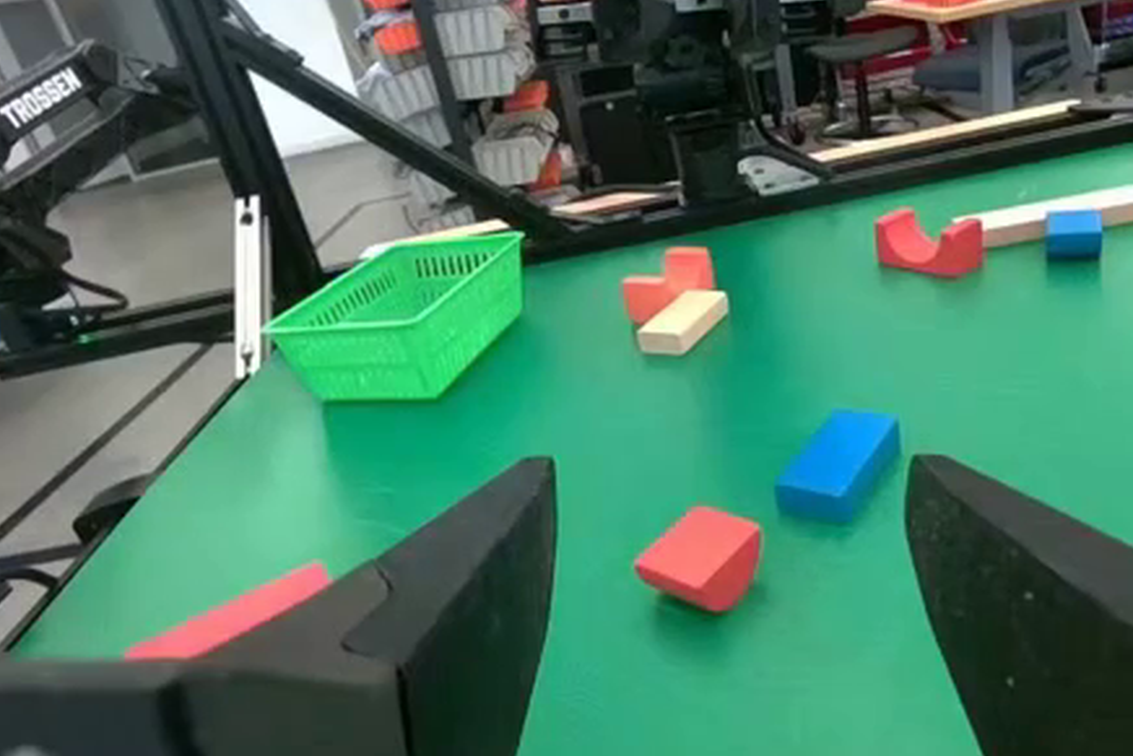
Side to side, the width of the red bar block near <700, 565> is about 4cm.
